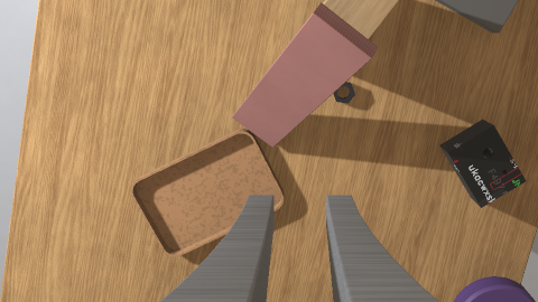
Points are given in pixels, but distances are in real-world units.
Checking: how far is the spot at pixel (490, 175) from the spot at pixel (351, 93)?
0.15 meters.
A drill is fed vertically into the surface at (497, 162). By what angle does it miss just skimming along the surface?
89°.
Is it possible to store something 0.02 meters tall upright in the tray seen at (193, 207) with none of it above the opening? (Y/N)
N.
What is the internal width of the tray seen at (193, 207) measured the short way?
0.08 meters.
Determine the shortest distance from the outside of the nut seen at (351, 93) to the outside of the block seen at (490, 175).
0.10 meters.
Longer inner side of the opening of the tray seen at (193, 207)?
0.13 meters.
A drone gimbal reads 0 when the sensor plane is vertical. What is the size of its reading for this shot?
76°.
